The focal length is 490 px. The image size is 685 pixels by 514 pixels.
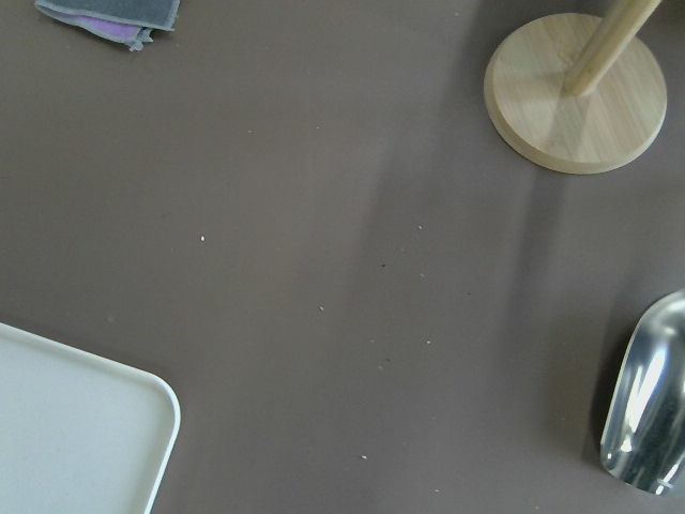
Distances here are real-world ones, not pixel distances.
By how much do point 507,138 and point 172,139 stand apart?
0.288 meters

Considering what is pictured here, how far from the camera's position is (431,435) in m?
0.361

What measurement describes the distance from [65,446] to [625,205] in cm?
47.3

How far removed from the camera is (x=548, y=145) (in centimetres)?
40.5

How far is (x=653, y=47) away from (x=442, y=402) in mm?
362

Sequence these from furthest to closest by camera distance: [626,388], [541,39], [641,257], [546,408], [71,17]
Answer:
[71,17] > [541,39] > [641,257] > [546,408] > [626,388]

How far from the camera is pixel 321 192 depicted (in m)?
0.414

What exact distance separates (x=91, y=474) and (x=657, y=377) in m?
0.410

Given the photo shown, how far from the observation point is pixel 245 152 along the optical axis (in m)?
0.427

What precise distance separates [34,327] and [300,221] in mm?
228

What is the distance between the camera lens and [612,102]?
1.353ft

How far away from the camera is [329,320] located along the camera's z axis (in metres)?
0.386

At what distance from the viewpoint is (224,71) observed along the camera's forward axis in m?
0.449

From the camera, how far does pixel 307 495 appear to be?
354 millimetres

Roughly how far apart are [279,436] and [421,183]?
0.228 m

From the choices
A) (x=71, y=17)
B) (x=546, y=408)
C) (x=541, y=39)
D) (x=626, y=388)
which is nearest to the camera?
(x=626, y=388)

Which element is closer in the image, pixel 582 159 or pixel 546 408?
pixel 546 408

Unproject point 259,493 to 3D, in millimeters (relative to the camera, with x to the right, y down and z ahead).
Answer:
(-61, 171, 356)

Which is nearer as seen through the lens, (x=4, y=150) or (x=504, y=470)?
(x=504, y=470)

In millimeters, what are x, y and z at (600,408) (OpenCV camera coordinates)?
(187, 112, 360)

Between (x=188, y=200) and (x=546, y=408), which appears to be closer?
(x=546, y=408)

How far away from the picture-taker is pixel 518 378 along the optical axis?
368 millimetres

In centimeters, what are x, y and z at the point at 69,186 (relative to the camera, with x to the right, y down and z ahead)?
(-23.7, -5.9, 42.6)
